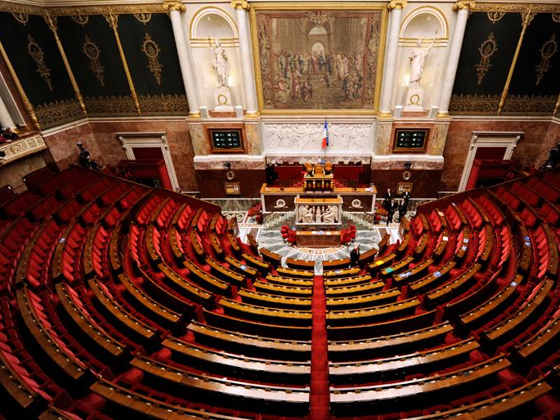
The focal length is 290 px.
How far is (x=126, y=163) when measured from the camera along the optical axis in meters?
15.6

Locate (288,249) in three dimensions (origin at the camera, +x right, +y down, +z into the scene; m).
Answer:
(0.42, 1.59, 11.54)

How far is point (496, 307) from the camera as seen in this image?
543 cm

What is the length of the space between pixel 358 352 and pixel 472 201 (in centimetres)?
836

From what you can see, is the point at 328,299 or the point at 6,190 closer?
the point at 328,299

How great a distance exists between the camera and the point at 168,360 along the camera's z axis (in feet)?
18.1

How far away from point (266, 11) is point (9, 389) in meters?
13.6

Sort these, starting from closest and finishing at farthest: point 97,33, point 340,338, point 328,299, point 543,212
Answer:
point 340,338, point 328,299, point 543,212, point 97,33

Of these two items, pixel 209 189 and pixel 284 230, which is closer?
pixel 284 230

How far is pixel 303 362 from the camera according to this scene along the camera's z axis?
5.08 metres

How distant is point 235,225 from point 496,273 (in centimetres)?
932

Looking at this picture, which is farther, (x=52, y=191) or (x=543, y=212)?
(x=52, y=191)

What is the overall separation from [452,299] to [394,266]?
6.84 feet

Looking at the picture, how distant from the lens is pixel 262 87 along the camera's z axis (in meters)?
13.6

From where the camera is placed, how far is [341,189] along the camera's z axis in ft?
43.5

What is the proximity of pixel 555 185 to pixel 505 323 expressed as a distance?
9.20 metres

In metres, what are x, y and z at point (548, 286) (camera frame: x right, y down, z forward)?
(5.79, 1.65, 5.46)

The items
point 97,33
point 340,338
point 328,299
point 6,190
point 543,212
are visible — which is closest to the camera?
point 340,338

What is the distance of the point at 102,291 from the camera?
6.59 meters

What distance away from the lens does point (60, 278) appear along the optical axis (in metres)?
6.90

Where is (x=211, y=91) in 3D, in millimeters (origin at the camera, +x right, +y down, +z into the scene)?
(-3117, -5631, 14099)

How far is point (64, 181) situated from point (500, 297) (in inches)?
607

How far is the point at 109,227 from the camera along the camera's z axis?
10.1 m
